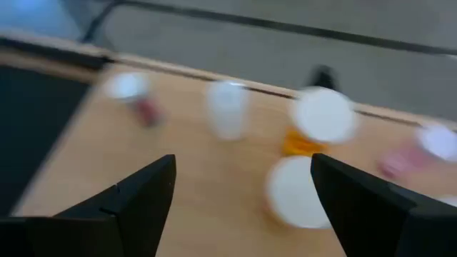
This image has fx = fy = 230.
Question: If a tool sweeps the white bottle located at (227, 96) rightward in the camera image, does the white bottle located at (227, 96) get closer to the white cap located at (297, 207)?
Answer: yes

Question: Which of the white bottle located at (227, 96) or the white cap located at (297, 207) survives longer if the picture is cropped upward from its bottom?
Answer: the white bottle

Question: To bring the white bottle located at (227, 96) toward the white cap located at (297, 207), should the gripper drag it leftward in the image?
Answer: no

